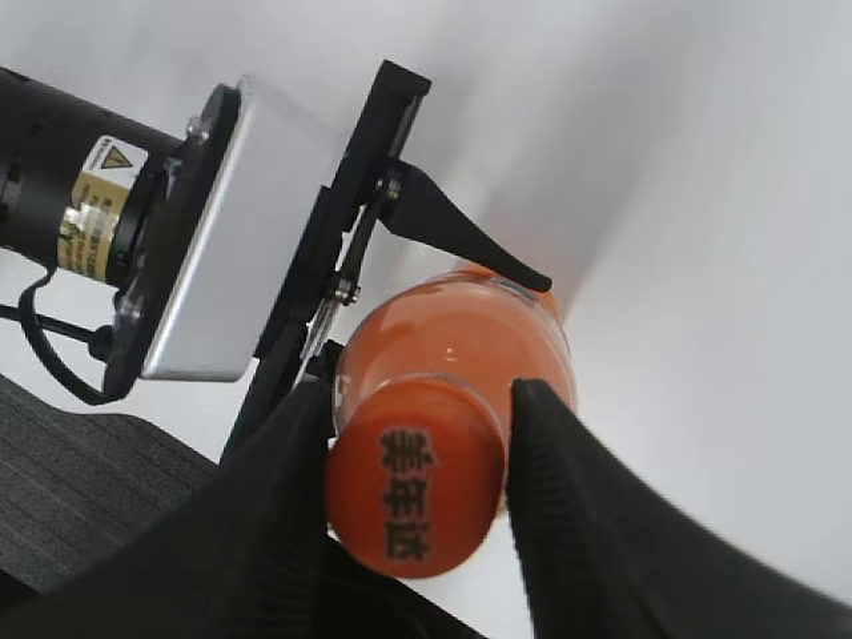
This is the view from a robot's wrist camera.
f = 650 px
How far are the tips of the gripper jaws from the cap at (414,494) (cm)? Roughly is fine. 2 cm
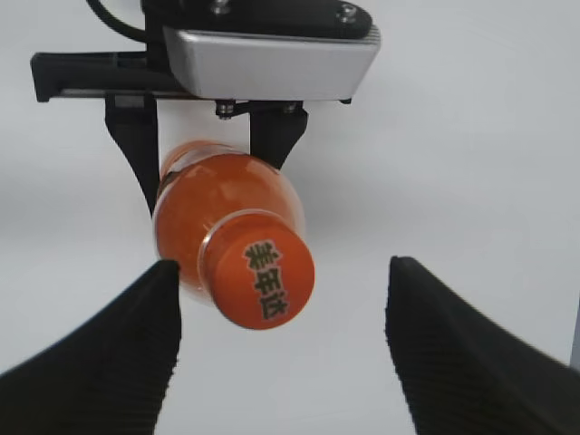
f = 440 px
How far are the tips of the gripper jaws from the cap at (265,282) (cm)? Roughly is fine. 1 cm
